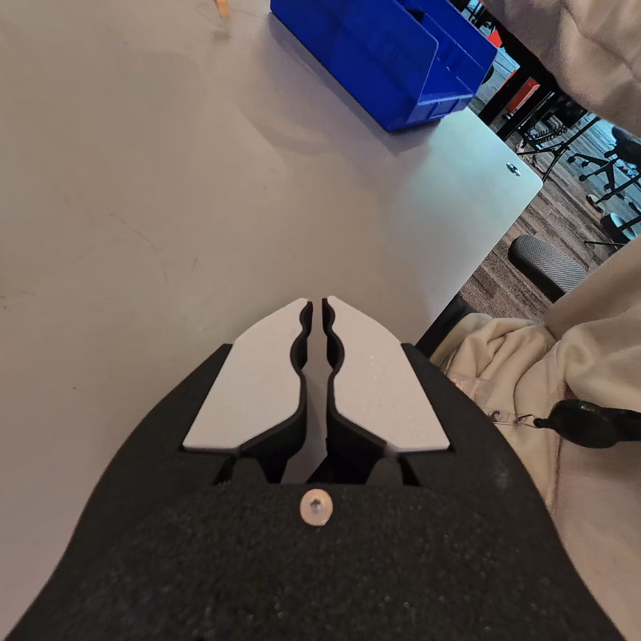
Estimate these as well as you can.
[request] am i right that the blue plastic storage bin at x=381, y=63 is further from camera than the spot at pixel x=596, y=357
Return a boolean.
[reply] True
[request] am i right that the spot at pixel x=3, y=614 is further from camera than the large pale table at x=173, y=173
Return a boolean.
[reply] False
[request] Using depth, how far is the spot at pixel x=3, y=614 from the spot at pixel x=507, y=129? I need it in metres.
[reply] 3.016 metres
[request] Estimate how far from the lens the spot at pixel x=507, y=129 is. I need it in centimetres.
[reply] 210.3 centimetres
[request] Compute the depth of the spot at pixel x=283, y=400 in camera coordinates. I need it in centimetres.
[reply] 7.4 centimetres
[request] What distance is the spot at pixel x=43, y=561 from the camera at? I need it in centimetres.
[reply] 11.0 centimetres
